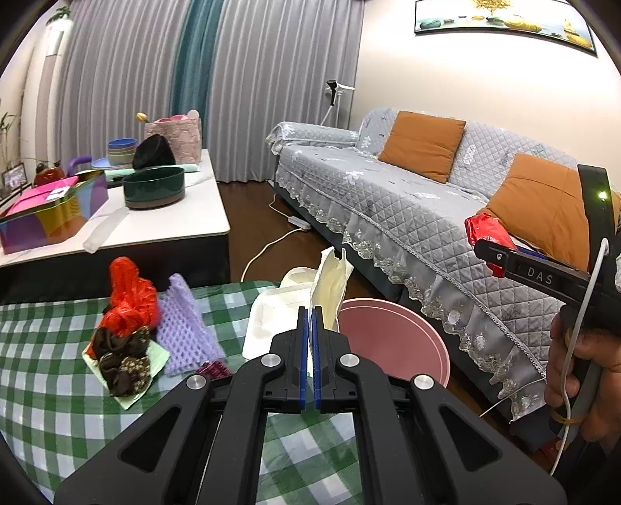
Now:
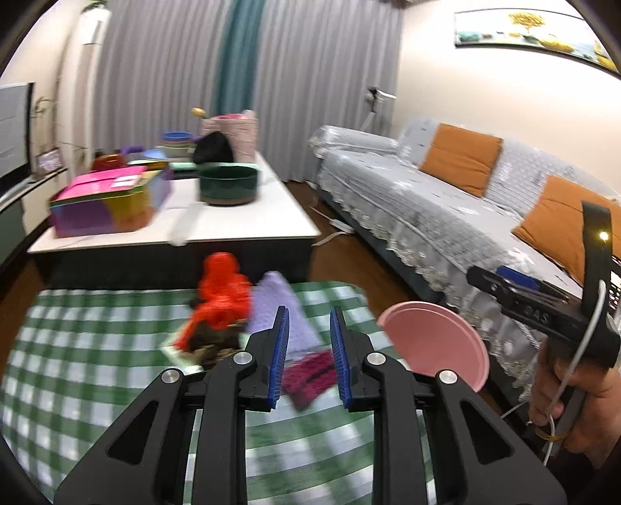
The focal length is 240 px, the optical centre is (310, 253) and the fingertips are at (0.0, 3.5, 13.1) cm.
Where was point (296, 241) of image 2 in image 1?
[208, 239]
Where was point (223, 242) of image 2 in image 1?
[133, 246]
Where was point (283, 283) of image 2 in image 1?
[183, 287]
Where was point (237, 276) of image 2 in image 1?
[142, 281]
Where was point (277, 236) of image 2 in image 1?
[188, 235]
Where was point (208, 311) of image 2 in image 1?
[109, 318]
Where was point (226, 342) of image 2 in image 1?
[124, 350]
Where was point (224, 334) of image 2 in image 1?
[123, 342]
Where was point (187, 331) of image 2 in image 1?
[94, 339]
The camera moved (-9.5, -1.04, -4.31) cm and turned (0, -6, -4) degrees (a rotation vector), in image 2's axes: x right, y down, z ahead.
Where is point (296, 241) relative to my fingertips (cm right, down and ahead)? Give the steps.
In image 1: (208, 239)
Lens distortion: too large to triangulate
Depth ≈ 39.2 cm
Right of the camera = (x - centre x) * depth / focal length = (296 - 310) * 39.2 / 240 = -2.3 cm
Down from the camera = (y - centre y) * depth / focal length = (241 - 253) * 39.2 / 240 = -2.0 cm
From the fingertips = (right, down, depth) - fingertips = (-2.3, -2.0, 39.2) - (0.0, 3.5, 13.1) = (-2.3, -5.5, 26.1) cm
Between the fingers? no
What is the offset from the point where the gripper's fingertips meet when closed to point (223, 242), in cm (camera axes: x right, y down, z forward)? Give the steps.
In image 1: (133, 246)
Lens distortion: too large to triangulate
Depth ≈ 35.1 cm
Right of the camera ≈ -13.4 cm
Down from the camera ≈ -1.7 cm
From the fingertips = (right, down, depth) - fingertips = (-13.4, -1.7, 35.1) - (0.0, 3.5, 13.1) = (-13.4, -5.2, 22.0) cm
Between the fingers? no
